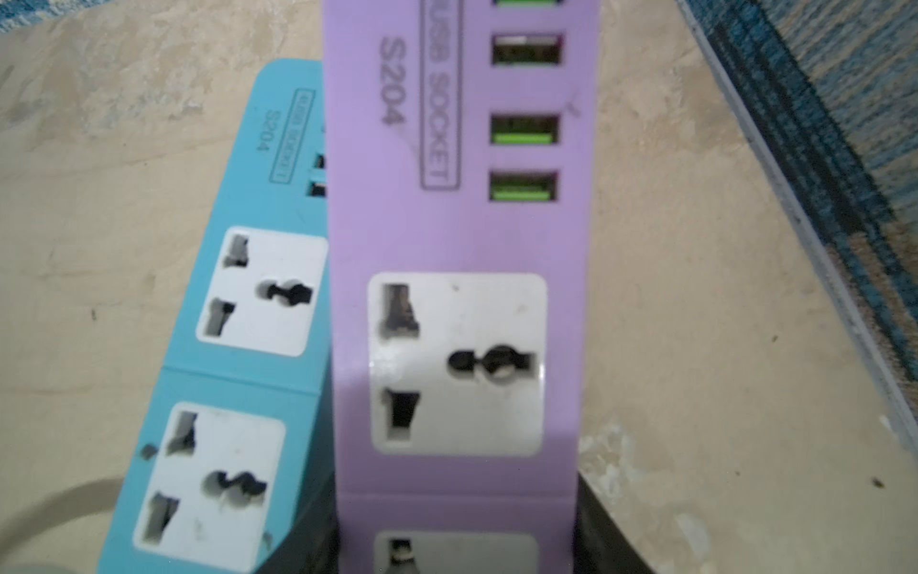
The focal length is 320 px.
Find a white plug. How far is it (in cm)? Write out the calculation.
Pixel: (259, 303)
Opposite edges: (212, 277), (316, 301)
Span in pixels = √((316 − 212)² + (301 − 277)²) = 107 px
True span ≈ 3.4 cm
Distance = focal length × true span / span in pixels = 320 × 3.4 / 107 = 10.2 cm
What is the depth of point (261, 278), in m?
0.099
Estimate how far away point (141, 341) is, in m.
0.128
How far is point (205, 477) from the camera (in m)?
0.086
